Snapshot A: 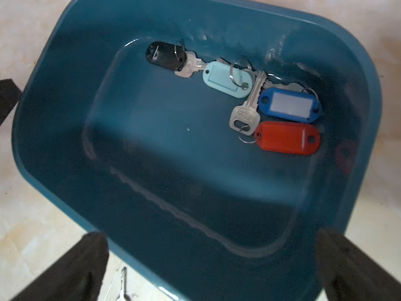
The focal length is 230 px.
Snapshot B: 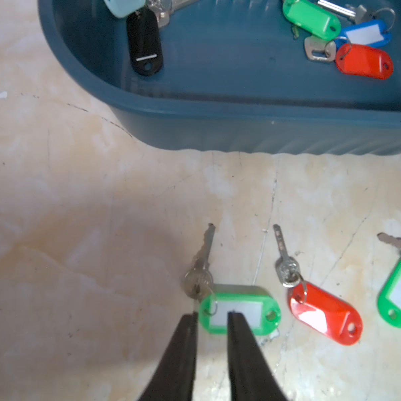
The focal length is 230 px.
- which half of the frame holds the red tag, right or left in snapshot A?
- Right
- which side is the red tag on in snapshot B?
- Right
